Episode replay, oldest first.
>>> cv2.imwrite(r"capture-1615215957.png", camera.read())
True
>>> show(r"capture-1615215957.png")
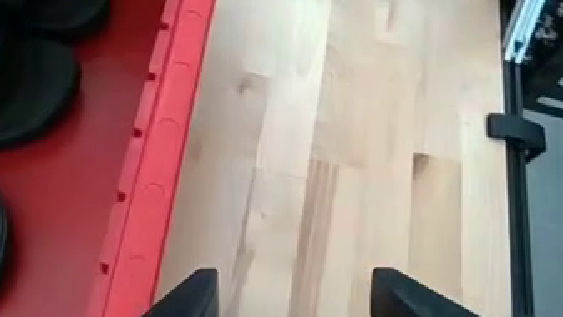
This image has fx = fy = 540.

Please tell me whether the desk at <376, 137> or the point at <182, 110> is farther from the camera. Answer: desk at <376, 137>
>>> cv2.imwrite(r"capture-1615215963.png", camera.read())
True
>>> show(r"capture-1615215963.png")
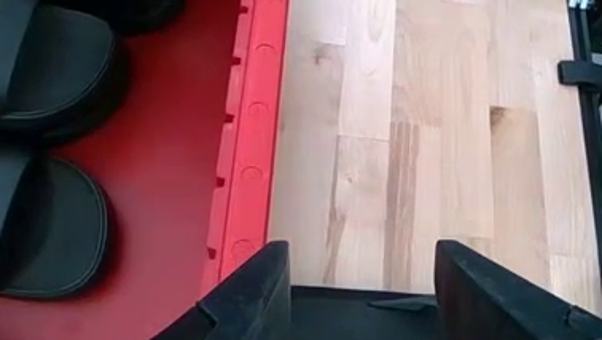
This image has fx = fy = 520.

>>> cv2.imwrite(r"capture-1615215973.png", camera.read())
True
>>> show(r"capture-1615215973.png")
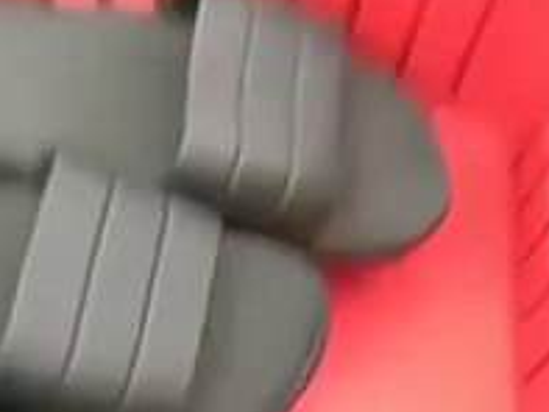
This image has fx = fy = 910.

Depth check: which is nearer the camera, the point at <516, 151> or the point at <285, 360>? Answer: point at <285, 360>
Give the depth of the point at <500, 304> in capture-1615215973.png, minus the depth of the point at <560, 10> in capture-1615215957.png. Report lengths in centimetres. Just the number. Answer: -23.7
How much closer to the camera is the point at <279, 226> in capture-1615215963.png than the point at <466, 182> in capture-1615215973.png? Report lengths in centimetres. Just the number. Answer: 7.7
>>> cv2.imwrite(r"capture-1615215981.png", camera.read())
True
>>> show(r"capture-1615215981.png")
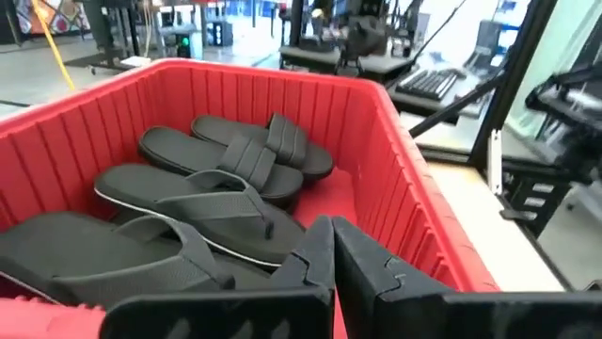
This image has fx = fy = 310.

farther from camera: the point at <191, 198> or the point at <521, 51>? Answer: point at <521, 51>
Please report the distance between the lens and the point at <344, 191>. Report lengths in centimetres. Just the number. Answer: 61.9
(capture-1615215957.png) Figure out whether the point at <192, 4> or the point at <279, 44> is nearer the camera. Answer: point at <192, 4>
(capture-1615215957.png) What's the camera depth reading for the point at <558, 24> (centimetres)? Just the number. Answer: 72.7
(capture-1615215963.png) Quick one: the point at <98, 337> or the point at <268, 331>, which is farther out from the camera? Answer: point at <98, 337>
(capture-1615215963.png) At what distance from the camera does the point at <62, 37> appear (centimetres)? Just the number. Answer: 38.9
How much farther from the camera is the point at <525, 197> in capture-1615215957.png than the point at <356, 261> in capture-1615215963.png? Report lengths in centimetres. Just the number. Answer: 10.1
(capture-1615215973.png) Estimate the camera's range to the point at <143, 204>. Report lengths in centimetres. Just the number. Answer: 32.8
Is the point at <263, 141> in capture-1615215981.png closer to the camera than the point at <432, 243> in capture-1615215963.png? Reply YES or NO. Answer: NO
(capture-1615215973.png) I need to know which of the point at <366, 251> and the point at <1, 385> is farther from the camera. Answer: point at <366, 251>
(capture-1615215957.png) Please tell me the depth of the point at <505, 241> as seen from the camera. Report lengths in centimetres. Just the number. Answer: 49.3
